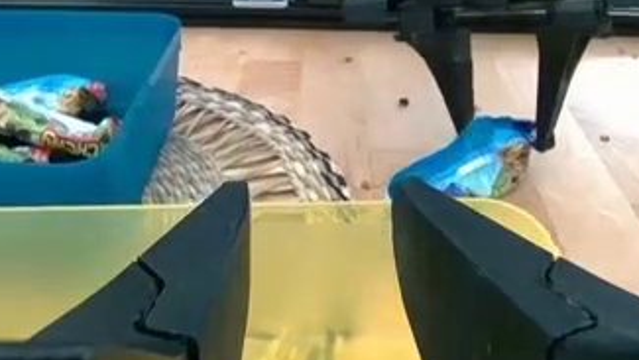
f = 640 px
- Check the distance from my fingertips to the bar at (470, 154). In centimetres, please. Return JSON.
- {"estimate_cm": 25}
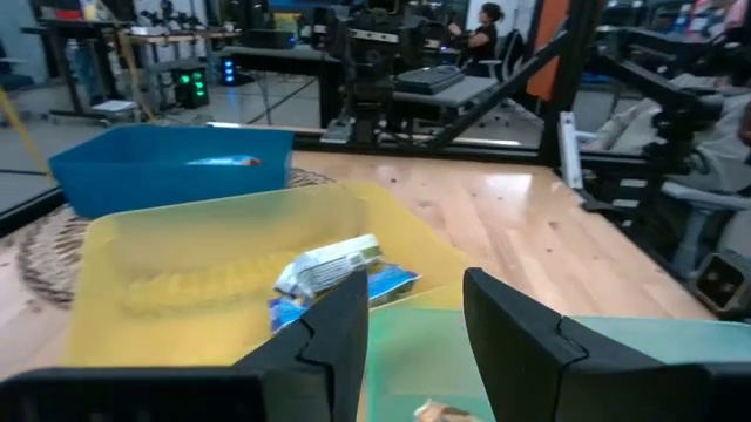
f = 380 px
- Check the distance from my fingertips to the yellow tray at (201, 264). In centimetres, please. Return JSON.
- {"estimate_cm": 31}
